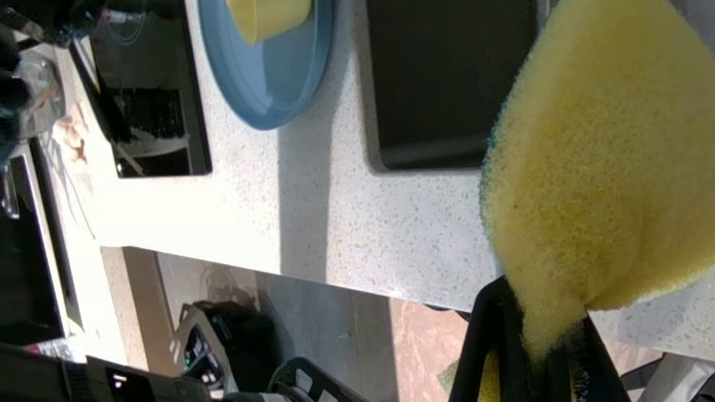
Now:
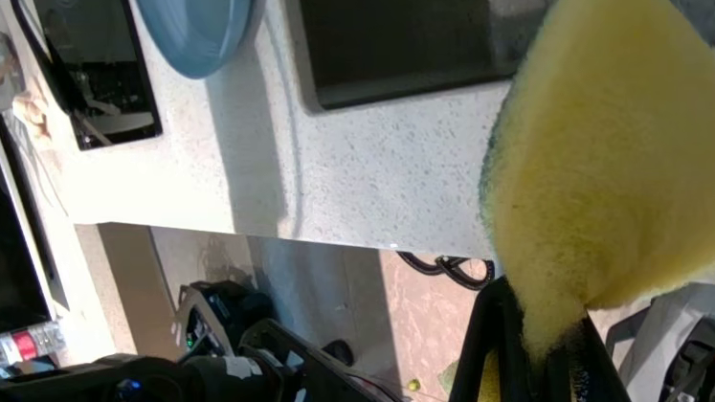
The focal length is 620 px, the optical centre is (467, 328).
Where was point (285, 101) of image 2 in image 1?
[348, 159]
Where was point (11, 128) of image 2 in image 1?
[44, 148]
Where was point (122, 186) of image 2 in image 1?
[160, 216]
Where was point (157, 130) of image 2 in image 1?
[206, 168]
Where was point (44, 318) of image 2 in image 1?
[57, 334]
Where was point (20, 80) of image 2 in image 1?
[61, 105]
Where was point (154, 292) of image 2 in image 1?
[156, 309]
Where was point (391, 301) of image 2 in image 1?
[397, 334]
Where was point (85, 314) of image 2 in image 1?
[100, 333]
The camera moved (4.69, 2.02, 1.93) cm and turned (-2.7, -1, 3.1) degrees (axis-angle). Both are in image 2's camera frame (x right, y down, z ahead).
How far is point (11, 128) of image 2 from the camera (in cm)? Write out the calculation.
Same point in image 1: (44, 148)
Lens distortion: small
Without the rotation = (44, 148) rotated by (2.7, 1, -3.1) degrees = (44, 141)
Shift in x = 44 - 11 = 33 px
Pixels from centre = 44 - 467 = -423 px
Depth = (focal length × move right - pixels from centre × move ahead) / shift = (620 × 4.69 - (-423) × 1.93) / 33 = (2907.8 - (-816.39)) / 33 = 3724.19 / 33 = 112.9 cm
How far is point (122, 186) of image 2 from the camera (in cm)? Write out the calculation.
Same point in image 1: (160, 216)
Lens distortion: small
Without the rotation = (160, 216) rotated by (2.7, 1, -3.1) degrees = (164, 203)
Shift in x = 164 - 122 = 42 px
Pixels from centre = 164 - 467 = -303 px
Depth = (focal length × move right - pixels from centre × move ahead) / shift = (620 × 4.69 - (-303) × 1.93) / 42 = (2907.8 - (-584.79)) / 42 = 3492.59 / 42 = 83.2 cm
